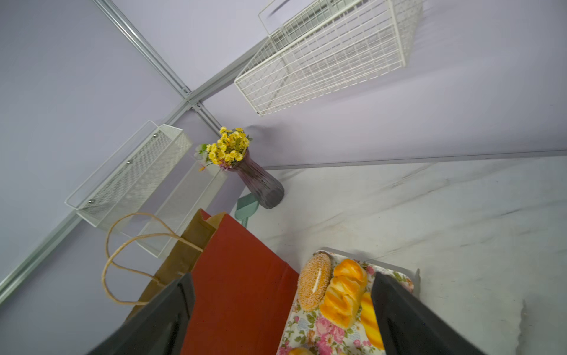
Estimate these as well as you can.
Q1. Please report the distance between the lens and the point at [471, 61]. I need it in inches. No need to be exact.
A1. 13

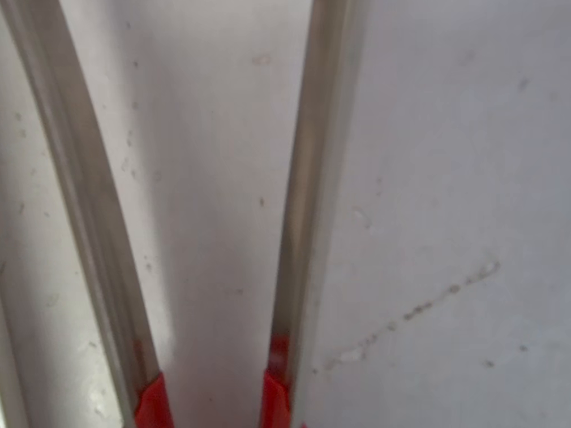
Q2. Please report the distance between the lens and the point at [499, 213]. I need it in inches. No need to be exact.
A2. 4

